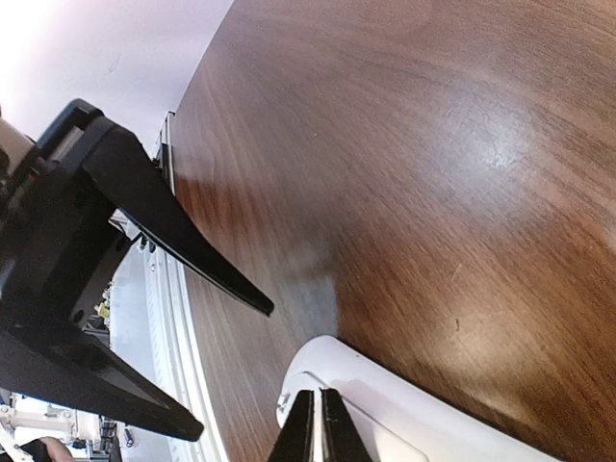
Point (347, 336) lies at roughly 12.6 centimeters from the camera.
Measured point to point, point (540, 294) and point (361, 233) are 7.4 centimeters apart.
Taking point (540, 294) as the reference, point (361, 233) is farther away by 5.8 centimeters.
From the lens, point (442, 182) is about 10.7 centimeters away.
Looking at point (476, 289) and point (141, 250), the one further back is point (141, 250).
